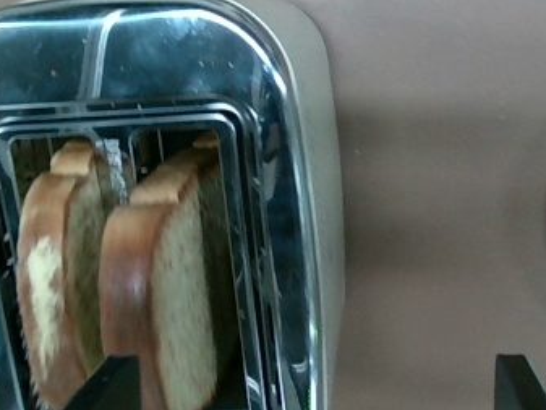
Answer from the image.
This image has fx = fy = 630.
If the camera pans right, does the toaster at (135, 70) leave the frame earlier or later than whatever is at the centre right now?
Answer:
Earlier.
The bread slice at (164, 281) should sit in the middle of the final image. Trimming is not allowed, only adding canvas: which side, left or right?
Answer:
Left.
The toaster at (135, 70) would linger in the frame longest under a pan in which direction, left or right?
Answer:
Left.
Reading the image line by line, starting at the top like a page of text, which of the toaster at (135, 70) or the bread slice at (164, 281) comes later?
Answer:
The bread slice.
